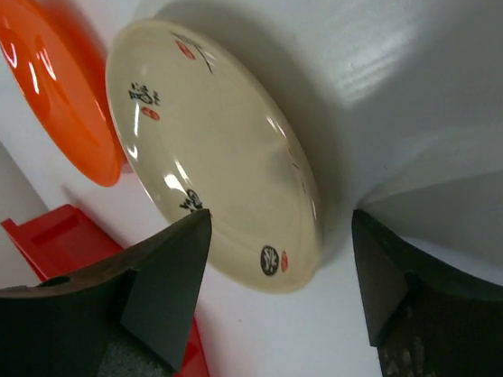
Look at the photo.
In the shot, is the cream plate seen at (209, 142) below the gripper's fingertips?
no
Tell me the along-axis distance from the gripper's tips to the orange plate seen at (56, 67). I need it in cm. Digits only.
13.2
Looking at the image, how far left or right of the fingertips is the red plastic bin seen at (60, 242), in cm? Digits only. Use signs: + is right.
-27.8
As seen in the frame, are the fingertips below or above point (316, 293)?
above
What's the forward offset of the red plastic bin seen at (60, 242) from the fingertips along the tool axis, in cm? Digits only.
12.6
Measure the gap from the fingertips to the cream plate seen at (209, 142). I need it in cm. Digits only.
6.5
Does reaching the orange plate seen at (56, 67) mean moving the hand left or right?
left
